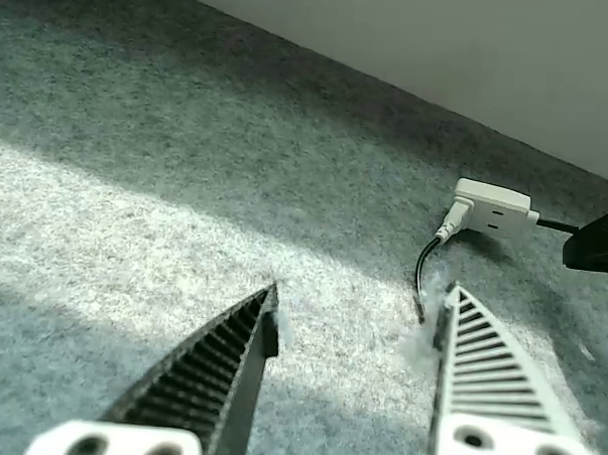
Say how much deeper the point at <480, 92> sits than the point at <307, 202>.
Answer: 5.6 inches
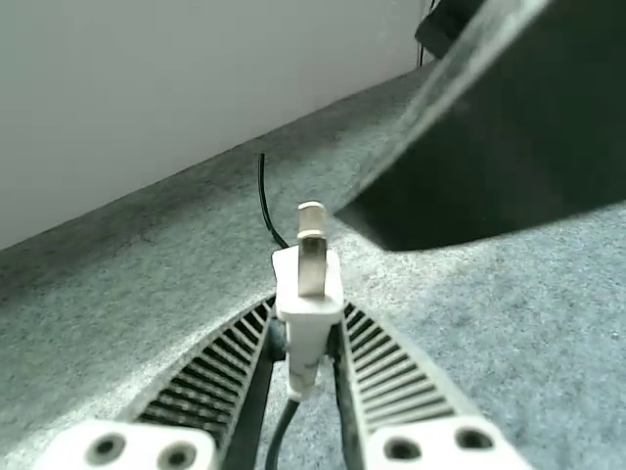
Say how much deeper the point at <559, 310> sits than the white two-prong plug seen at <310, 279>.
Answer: 6.1 inches
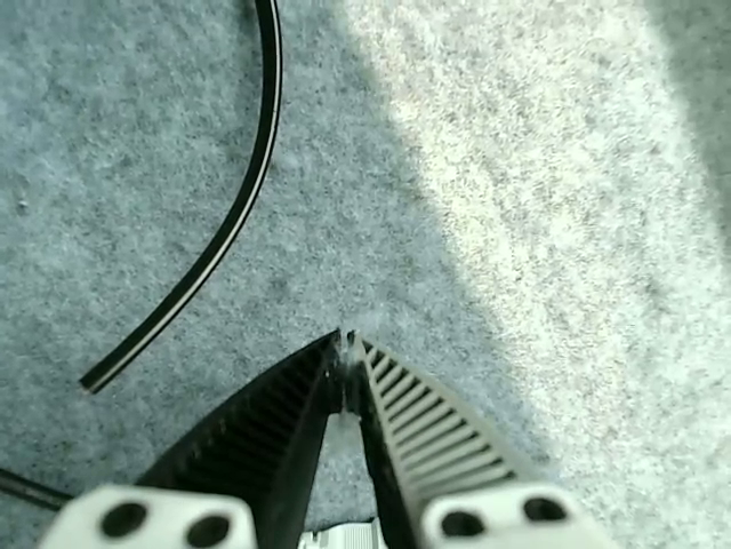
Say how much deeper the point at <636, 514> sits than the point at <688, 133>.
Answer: 1.8 inches
